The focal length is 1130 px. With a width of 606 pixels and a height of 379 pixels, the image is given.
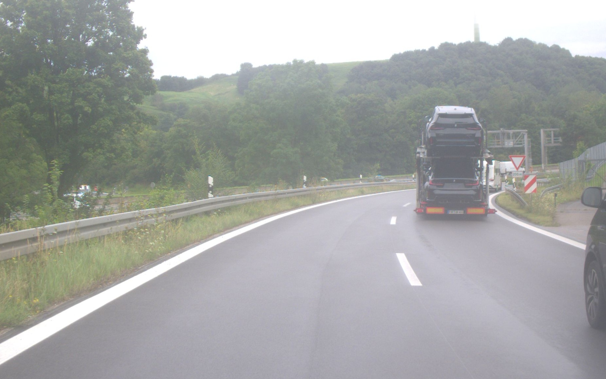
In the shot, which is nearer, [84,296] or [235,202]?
[84,296]

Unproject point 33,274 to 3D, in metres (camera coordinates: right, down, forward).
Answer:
(-2.87, 0.90, 12.05)

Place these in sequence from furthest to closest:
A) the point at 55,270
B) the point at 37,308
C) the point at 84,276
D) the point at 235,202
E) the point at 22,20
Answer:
1. the point at 22,20
2. the point at 235,202
3. the point at 84,276
4. the point at 55,270
5. the point at 37,308

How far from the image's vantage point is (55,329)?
10.7m

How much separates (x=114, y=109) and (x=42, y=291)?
80.4 ft

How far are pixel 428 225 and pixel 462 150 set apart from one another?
8.45ft

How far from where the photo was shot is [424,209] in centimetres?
3554

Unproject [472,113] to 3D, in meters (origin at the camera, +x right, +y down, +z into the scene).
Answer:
(5.27, -2.34, 35.15)

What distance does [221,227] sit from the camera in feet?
87.2

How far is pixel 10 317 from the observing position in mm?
10753

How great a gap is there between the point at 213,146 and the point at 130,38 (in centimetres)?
628

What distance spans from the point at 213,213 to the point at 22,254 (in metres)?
17.5

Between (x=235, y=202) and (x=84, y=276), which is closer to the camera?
(x=84, y=276)

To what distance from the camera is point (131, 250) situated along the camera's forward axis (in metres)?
17.3

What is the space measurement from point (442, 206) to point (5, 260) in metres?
24.2

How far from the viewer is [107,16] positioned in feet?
118

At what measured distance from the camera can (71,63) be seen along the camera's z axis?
122ft

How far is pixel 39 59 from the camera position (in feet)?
120

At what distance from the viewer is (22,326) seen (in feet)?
35.2

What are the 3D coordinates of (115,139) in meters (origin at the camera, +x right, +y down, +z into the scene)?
(-5.98, -1.58, 35.97)

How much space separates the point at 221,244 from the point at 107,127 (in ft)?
45.0

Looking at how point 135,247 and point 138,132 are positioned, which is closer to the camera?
point 135,247

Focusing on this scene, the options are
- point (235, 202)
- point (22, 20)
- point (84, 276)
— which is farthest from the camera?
point (22, 20)
